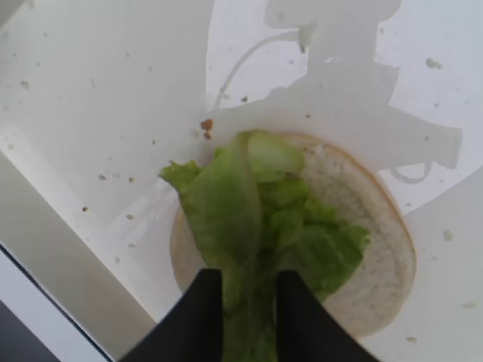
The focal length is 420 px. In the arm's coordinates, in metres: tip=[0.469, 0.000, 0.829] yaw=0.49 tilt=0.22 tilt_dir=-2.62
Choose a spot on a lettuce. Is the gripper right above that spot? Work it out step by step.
Lettuce: pixel (261, 239)
Spot straight below the gripper: (254, 289)
Offset right in the picture ≈ 0.001 m
Offset up in the picture ≈ 0.014 m
Picture right, in the arm's axes = (cos(yaw), sin(yaw)) = (cos(0.49), sin(0.49)) = (0.882, 0.471)
Picture up, in the arm's axes = (-sin(yaw), cos(yaw)) = (-0.471, 0.882)
Move = offset right × picture right + offset up × picture up = 0.001 × (0.882, 0.471) + 0.014 × (-0.471, 0.882) = (-0.006, 0.013) m
Goal = tip + move = (0.469, 0.000) + (-0.006, 0.013) = (0.463, 0.013) m
Length of the move = √((-0.006)² + 0.013²) = 0.014 m
Lined up (within 0.02 m)? 0.014 < 0.02, so yes
